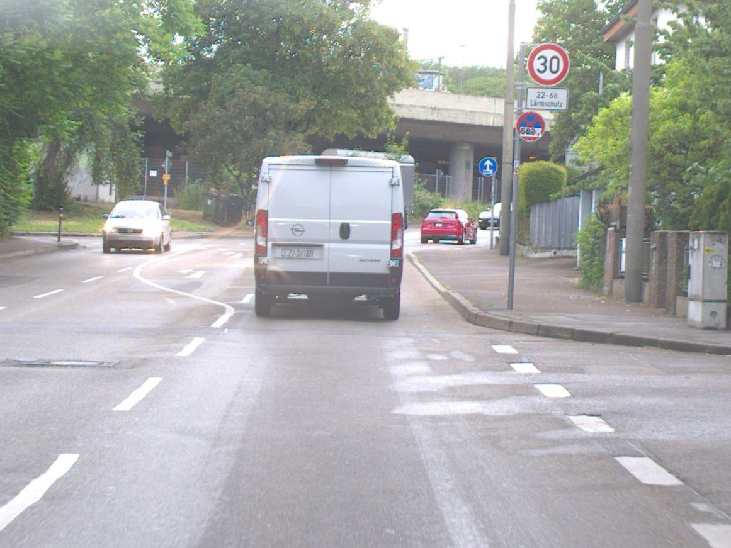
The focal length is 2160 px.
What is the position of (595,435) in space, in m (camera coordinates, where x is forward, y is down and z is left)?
(15.50, 1.15, -1.65)

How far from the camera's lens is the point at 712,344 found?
25042mm

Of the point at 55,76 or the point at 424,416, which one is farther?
the point at 55,76

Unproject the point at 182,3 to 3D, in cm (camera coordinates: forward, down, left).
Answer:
(5443, -679, 463)

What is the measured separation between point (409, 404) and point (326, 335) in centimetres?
974

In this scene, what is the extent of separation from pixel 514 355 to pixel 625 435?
850 cm

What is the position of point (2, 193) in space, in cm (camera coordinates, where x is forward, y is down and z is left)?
(5704, -211, 962)

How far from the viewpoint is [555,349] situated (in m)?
25.4

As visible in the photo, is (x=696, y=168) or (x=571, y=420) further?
(x=696, y=168)

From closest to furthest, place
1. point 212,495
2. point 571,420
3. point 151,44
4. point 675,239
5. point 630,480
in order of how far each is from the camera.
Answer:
point 212,495 → point 630,480 → point 571,420 → point 675,239 → point 151,44

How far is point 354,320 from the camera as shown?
98.9 feet

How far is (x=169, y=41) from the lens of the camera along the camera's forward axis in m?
52.2

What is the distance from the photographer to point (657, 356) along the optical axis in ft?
81.0

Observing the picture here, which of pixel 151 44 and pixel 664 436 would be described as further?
pixel 151 44

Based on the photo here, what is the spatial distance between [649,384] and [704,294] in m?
10.1

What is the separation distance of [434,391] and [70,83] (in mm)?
34081

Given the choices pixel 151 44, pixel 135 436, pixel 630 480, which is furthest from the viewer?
pixel 151 44

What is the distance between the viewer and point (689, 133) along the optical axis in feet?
109

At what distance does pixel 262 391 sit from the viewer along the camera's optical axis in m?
18.6

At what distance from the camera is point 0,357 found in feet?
72.1

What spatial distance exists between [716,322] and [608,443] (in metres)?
12.2

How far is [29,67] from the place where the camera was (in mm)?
54049

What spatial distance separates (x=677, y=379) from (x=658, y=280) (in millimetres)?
12414
